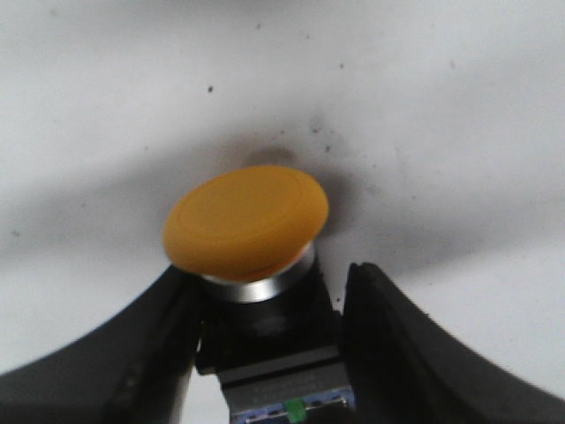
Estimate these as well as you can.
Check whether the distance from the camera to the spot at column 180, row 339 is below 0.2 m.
Yes.

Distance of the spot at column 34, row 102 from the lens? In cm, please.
11

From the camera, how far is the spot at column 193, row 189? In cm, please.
12

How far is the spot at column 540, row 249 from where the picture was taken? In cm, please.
14

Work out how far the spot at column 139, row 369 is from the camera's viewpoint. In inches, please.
3

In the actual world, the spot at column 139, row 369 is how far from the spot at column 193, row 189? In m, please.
0.06

